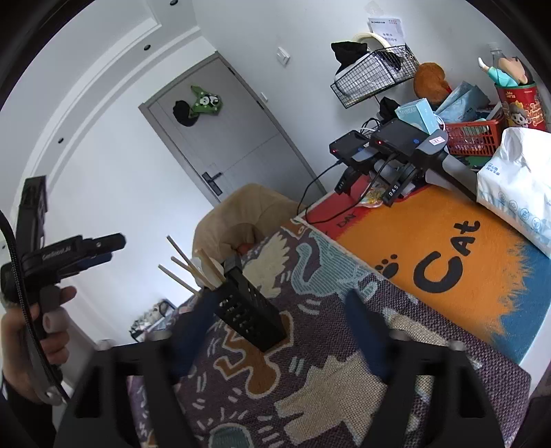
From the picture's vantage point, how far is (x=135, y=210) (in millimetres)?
1593

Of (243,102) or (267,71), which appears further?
(243,102)

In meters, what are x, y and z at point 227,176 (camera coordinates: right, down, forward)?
(-0.432, -0.511, 1.698)

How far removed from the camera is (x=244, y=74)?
1.365 m

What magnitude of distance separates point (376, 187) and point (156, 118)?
1.840 meters

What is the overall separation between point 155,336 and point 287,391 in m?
0.192

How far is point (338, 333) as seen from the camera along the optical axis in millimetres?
227

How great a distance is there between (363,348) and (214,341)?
0.363 m

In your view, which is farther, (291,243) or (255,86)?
(255,86)

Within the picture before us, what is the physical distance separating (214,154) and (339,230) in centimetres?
152.1

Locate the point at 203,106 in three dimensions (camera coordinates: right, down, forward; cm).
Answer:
(-60.3, -104.5, 138.1)

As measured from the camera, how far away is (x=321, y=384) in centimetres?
18.1

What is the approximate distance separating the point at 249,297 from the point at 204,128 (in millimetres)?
1714

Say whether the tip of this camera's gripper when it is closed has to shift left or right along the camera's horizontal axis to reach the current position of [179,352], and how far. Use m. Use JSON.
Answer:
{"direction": "left", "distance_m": 0.040}

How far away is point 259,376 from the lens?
0.782ft

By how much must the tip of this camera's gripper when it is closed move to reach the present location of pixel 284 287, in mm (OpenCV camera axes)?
(8, 54, 247)

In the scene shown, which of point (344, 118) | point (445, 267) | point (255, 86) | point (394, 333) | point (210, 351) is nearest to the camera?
point (394, 333)

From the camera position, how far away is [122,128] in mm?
1339

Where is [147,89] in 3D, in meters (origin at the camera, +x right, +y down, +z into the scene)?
(-1.180, -1.329, 1.287)

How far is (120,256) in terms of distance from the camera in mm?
1665

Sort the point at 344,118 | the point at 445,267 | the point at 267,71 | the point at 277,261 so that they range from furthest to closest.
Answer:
the point at 267,71
the point at 344,118
the point at 277,261
the point at 445,267

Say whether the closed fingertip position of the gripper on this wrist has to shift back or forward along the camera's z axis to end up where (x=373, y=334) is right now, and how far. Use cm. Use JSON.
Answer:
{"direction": "back", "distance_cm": 5.6}

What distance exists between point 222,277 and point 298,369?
0.142m

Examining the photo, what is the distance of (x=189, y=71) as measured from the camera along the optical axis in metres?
1.325

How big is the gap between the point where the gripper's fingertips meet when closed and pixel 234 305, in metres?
0.137

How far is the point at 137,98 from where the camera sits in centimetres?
128.6

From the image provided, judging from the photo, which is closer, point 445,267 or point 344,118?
point 445,267
